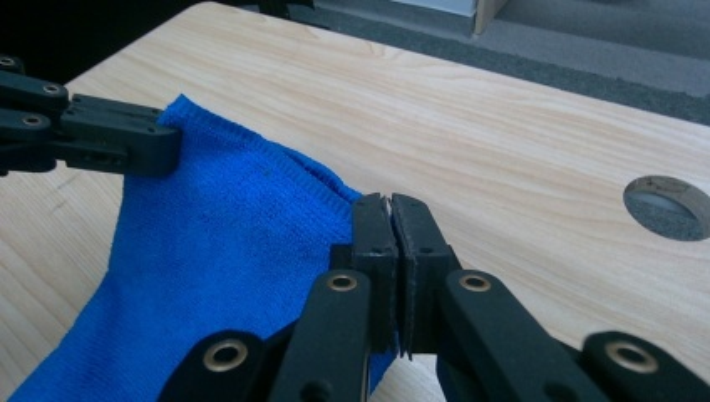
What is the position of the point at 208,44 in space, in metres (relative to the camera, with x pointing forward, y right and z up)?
(0.416, -0.167, 0.179)

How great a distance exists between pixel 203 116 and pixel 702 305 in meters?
0.263

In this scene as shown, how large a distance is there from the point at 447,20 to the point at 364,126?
1.317m

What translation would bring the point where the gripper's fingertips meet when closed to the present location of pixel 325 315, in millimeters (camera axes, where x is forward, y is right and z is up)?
(-52, -14, -13)

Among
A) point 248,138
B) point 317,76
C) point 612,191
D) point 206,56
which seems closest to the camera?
point 248,138

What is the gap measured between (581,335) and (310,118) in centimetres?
24.6

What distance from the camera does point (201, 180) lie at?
0.159m

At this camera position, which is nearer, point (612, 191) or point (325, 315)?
point (325, 315)

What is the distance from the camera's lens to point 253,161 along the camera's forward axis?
15.6 centimetres

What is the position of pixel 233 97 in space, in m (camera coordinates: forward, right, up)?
(0.347, -0.115, 0.098)

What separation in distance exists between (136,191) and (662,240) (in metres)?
0.284

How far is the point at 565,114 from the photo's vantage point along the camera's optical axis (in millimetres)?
281

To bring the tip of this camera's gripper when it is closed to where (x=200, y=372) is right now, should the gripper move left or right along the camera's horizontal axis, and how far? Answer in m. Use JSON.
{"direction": "left", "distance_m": 0.031}

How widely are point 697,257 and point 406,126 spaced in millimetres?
199

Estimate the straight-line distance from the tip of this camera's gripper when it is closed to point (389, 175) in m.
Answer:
0.157

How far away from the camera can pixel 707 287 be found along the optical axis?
19.3 centimetres

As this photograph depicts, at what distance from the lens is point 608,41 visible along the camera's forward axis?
1.246 m

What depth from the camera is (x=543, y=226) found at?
0.743ft

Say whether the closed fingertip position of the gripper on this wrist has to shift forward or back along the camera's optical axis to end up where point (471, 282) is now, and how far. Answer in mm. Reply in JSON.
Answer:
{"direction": "back", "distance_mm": 42}

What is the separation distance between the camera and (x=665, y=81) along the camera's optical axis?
109.7 centimetres

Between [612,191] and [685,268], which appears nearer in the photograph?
[685,268]

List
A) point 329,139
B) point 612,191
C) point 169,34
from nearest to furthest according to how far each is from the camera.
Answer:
point 612,191
point 329,139
point 169,34

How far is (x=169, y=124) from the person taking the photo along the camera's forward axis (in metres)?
0.149

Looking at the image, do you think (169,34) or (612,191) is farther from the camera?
(169,34)

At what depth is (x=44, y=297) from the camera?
24.2 centimetres

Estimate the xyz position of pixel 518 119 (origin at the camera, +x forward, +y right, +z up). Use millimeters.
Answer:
(284, 128, 63)

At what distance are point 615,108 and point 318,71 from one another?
0.254 meters
